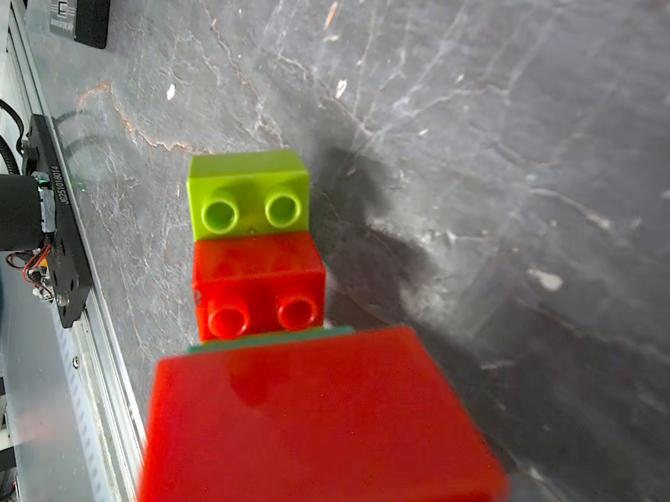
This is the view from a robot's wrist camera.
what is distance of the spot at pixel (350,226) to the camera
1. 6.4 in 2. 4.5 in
2
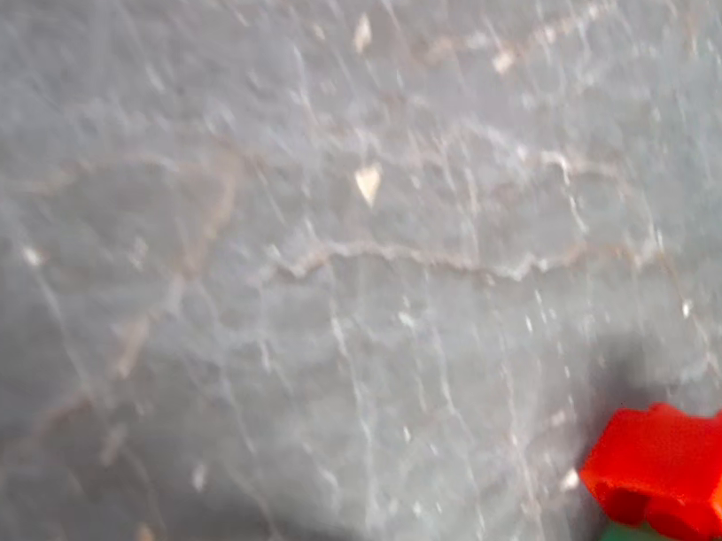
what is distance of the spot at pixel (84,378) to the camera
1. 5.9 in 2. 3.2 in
2
